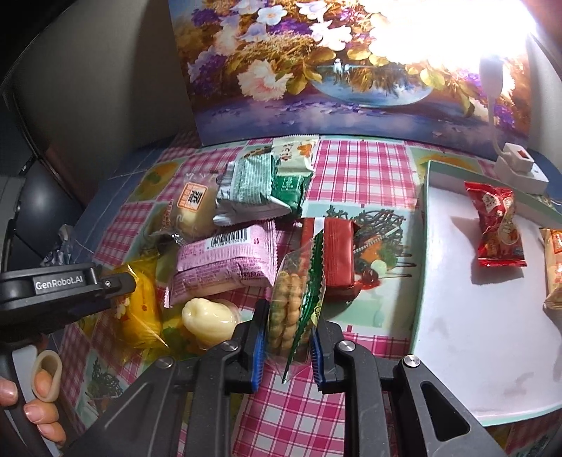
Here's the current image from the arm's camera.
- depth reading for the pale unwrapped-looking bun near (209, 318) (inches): 5.6
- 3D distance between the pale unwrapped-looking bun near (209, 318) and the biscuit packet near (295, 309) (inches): 3.3
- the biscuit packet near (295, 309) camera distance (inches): 3.4
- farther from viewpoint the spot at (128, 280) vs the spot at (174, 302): spot at (174, 302)
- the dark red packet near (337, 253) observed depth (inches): 6.2
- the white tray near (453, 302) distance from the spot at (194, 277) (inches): 8.5
